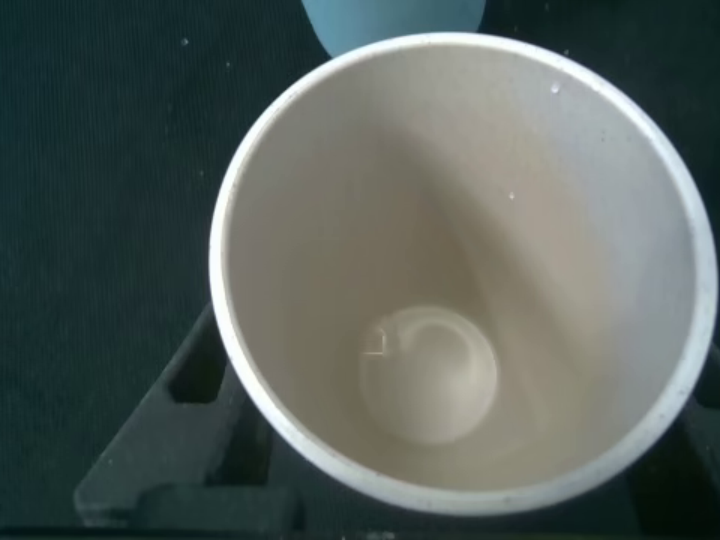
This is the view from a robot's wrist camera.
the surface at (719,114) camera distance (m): 0.172
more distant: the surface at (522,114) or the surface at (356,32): surface at (356,32)
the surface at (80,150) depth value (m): 0.201
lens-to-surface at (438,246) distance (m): 0.131
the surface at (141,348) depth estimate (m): 0.187
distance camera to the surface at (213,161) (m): 0.191
